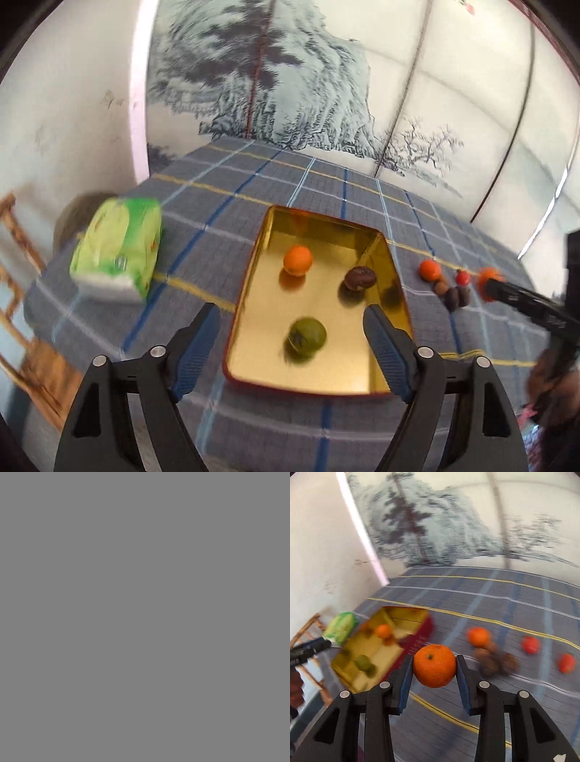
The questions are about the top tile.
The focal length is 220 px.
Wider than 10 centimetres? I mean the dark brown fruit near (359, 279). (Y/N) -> N
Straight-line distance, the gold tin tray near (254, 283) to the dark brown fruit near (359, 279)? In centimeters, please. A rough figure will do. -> Best guess: 13 centimetres.
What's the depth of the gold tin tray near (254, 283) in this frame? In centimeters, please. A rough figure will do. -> Roughly 26 centimetres from the viewpoint.
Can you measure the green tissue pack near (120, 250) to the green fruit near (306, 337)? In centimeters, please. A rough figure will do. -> About 21 centimetres.
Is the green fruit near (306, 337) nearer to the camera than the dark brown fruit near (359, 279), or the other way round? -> The green fruit sits closer.
